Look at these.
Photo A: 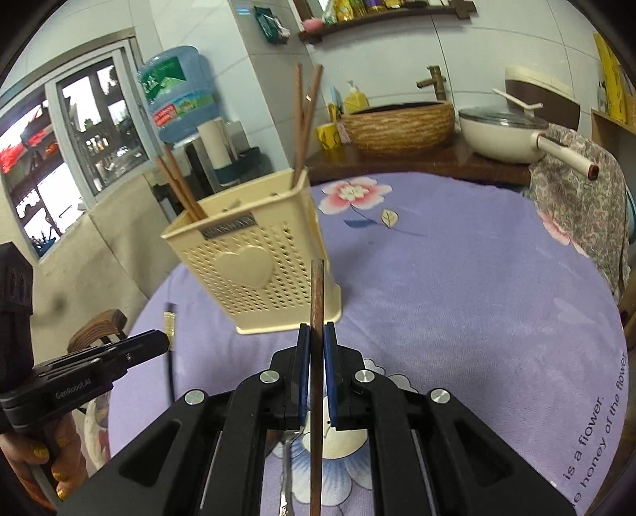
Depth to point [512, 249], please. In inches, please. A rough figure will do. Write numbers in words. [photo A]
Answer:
nine inches
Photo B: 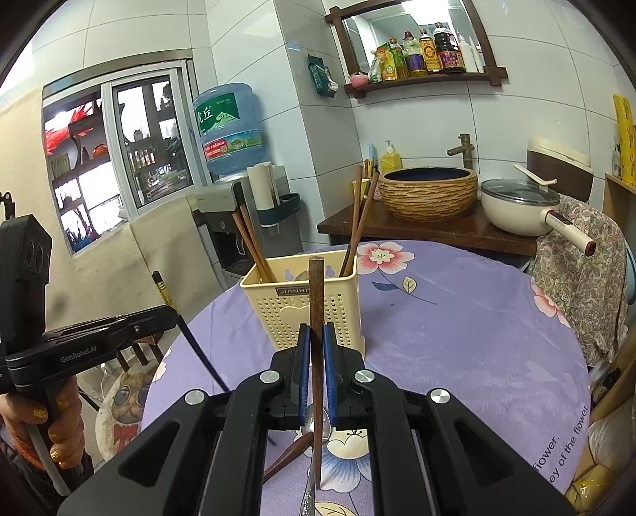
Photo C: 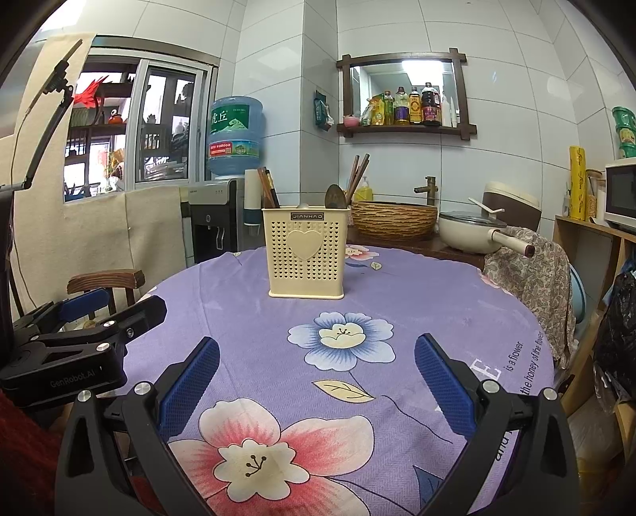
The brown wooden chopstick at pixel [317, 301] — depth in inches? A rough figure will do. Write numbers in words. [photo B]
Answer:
five inches
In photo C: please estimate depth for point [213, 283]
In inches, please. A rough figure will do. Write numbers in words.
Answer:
nineteen inches
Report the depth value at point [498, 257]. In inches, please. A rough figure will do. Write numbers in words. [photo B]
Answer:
twenty-three inches
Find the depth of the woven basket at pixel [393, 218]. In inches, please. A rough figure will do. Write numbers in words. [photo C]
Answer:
thirty-four inches
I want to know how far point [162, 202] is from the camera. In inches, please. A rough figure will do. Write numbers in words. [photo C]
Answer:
thirty-seven inches
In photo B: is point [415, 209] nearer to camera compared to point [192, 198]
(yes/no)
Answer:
yes
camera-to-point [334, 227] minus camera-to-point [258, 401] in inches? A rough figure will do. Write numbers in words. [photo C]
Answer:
seven inches
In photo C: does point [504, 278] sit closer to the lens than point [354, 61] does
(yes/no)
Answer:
yes
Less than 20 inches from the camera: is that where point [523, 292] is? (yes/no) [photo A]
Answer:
yes
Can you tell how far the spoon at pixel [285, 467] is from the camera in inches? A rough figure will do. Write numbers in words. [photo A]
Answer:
six inches
